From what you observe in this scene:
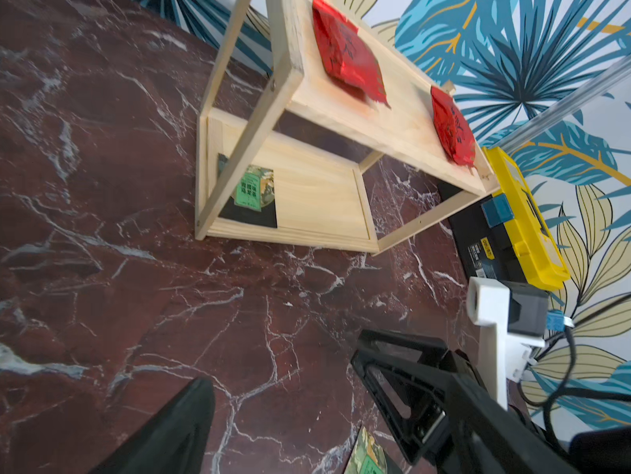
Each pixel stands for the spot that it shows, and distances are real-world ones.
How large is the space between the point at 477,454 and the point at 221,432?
10.20 inches

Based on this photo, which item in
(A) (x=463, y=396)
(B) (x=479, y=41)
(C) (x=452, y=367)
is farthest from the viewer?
(B) (x=479, y=41)

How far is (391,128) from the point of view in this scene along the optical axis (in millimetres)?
247

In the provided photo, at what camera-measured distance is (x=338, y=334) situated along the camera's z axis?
1.260 ft

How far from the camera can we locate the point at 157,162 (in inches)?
12.98

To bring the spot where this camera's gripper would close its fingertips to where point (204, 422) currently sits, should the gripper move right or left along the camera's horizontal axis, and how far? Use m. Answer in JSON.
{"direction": "left", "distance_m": 0.042}

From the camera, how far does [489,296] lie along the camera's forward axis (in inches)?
7.42

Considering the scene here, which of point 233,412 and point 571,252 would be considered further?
point 571,252

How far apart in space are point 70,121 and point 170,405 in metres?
0.345

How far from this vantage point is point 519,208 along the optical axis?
1.962 ft

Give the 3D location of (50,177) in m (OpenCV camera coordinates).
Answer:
(-0.251, -0.053, 0.266)

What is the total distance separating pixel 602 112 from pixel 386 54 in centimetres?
70.7

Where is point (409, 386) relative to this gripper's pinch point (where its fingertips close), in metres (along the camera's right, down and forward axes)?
(0.073, 0.066, 0.120)

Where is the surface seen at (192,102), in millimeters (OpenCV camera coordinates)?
(-177, -182, 393)

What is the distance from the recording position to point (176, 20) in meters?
0.449

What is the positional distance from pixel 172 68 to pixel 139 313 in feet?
1.076

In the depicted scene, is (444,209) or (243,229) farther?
(444,209)

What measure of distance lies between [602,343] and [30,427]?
0.937 metres

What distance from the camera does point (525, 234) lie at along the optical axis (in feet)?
1.893

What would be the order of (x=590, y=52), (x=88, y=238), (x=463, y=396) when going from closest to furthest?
1. (x=463, y=396)
2. (x=88, y=238)
3. (x=590, y=52)

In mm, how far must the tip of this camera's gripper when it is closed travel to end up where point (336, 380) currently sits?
290

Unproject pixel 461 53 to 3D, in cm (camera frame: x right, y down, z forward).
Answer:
(31.5, -36.7, 54.9)

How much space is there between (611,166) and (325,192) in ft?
2.336

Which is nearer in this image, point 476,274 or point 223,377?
point 223,377

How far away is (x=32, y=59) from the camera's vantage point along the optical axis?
297mm

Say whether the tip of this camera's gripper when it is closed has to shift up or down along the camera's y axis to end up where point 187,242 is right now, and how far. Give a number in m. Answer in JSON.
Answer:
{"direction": "up", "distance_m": 0.044}

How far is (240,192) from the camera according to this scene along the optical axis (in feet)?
1.133
